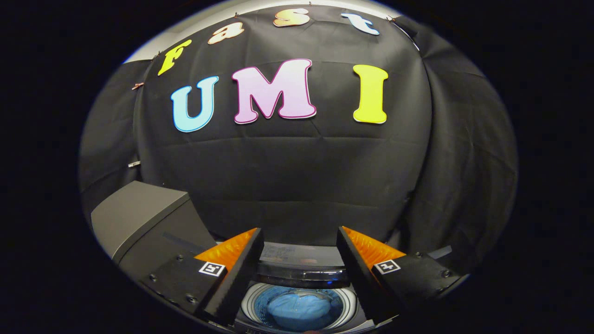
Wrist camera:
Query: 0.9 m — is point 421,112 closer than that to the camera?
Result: Yes
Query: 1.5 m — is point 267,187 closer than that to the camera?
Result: Yes
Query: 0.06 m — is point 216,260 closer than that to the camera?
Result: No
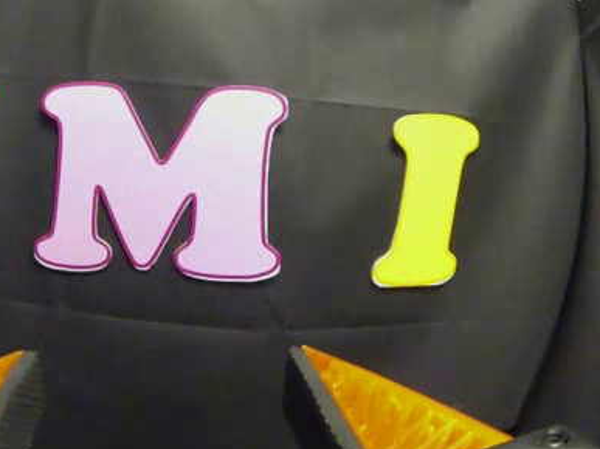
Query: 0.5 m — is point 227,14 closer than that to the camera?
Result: No
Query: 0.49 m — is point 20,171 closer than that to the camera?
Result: No
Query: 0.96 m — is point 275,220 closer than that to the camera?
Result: Yes
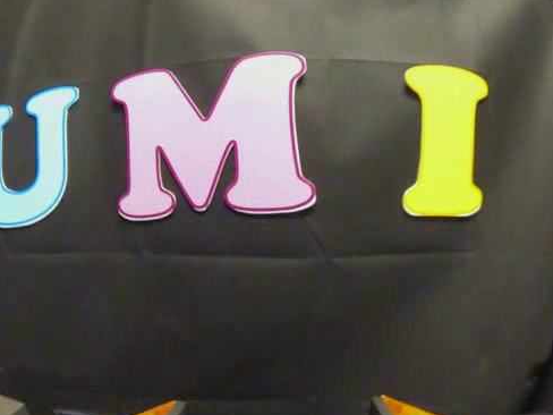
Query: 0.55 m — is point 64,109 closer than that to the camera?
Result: No
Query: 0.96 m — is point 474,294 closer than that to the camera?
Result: Yes
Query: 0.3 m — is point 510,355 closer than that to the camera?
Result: No
